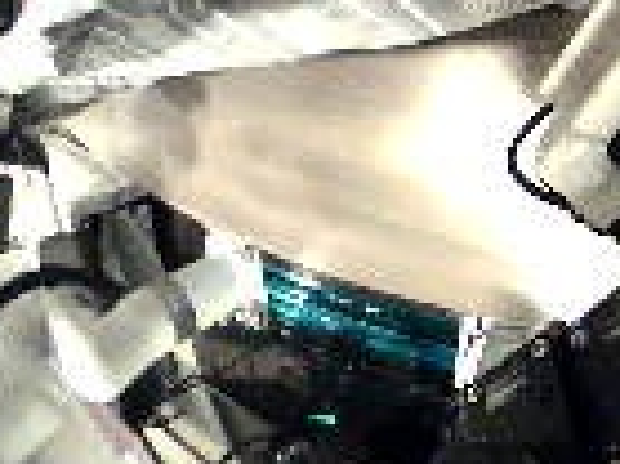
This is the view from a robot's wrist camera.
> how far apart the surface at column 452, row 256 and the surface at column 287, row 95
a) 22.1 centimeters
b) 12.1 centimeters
a
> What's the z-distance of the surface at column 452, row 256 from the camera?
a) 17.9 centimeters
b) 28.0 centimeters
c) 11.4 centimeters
b
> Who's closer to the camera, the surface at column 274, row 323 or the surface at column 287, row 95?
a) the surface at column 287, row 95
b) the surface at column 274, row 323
a
